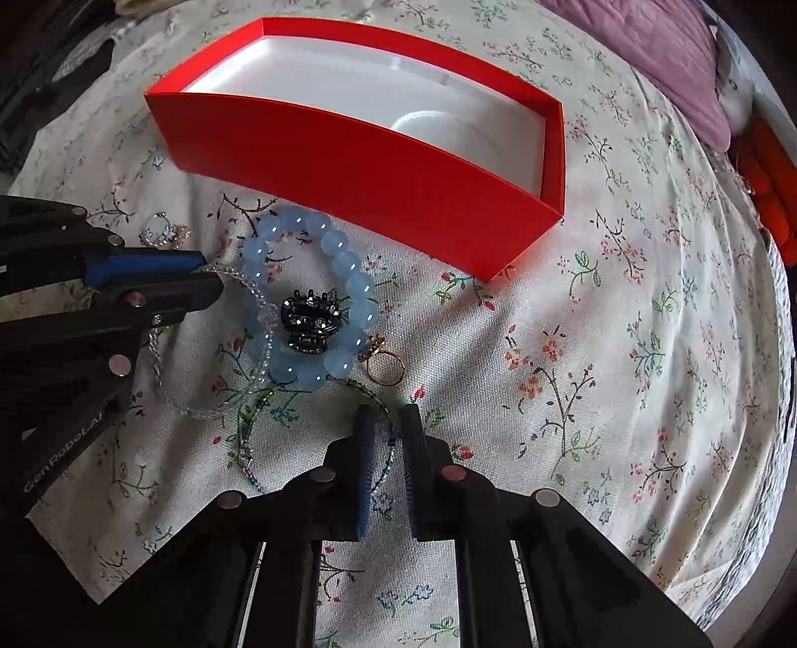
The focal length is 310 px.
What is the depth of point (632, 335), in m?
0.141
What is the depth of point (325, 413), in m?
0.118
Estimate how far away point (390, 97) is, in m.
0.111
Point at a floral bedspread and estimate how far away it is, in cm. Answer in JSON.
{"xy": [621, 370], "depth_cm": 13.4}
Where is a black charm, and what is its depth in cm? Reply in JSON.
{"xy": [311, 318], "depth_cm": 11.8}
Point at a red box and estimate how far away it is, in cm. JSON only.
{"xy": [361, 172], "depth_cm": 9.8}
